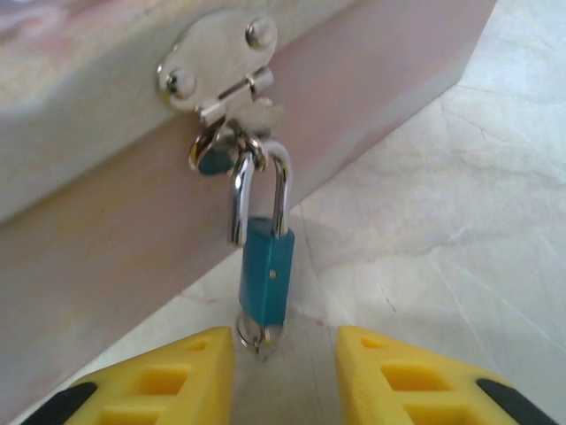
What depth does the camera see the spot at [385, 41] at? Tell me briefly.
Close to 10 centimetres.
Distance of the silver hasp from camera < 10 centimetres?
yes
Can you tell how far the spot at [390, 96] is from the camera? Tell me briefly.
Looks like 12 centimetres.
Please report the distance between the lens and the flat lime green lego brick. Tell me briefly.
This image doesn't seem to have a flat lime green lego brick in it.
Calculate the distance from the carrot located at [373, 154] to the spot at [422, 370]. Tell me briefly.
I don't see a carrot.
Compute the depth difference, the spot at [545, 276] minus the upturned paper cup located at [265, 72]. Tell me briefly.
I can't tell, because I don't see any upturned paper cup.
